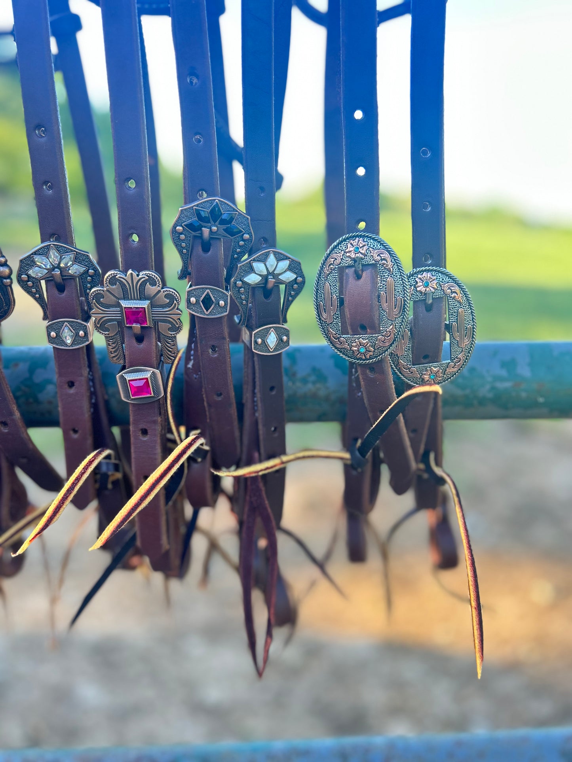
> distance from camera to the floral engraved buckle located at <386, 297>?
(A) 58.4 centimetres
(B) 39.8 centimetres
(B)
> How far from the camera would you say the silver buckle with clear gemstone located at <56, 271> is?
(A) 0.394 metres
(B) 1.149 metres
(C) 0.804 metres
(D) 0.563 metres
(A)
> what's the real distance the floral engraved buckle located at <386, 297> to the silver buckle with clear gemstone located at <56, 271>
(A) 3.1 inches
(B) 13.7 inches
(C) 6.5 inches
(C)
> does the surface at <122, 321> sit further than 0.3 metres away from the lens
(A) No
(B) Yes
(B)
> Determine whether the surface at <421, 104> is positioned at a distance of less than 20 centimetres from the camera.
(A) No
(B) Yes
(A)
